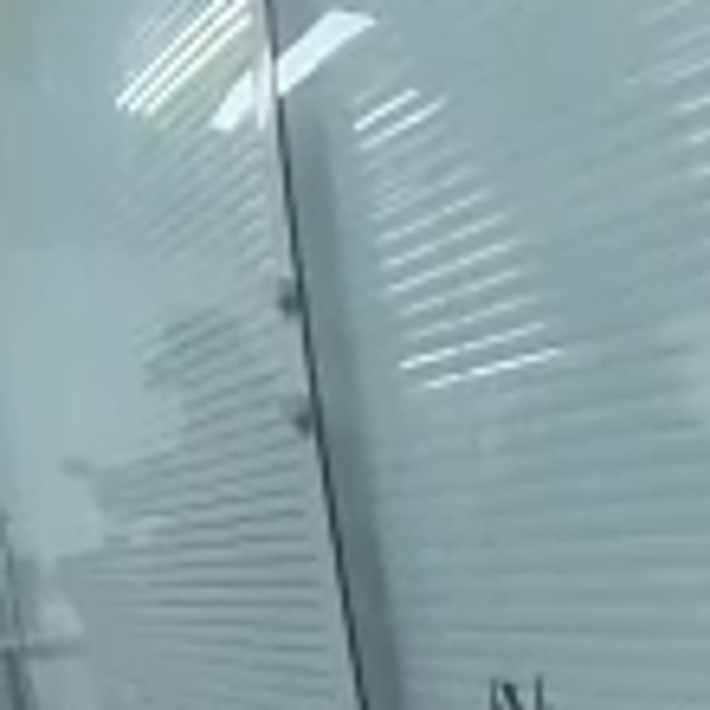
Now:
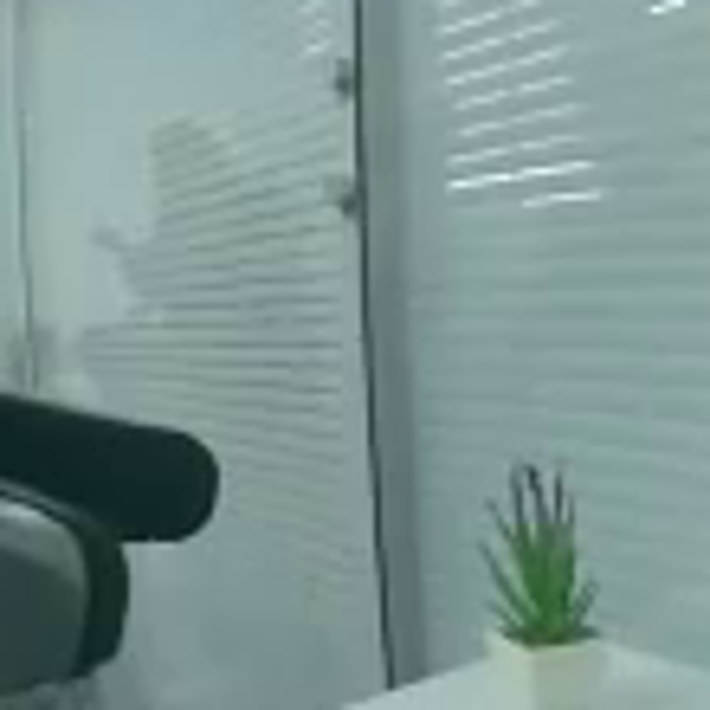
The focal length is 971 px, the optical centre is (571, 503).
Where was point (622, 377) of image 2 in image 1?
[598, 563]
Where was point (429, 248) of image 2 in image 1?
[390, 453]
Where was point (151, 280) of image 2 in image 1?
[123, 506]
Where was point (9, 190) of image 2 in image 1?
out of view
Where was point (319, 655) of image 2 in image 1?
out of view
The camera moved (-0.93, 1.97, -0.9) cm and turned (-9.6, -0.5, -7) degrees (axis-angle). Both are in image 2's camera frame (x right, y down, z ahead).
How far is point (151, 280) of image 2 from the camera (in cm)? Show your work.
In image 1: (123, 506)
Lens distortion: too large to triangulate
Depth by eye ≈ 114.2 cm
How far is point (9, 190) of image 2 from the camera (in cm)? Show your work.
In image 1: out of view, so can't triangulate
Depth by eye ≈ 154.8 cm
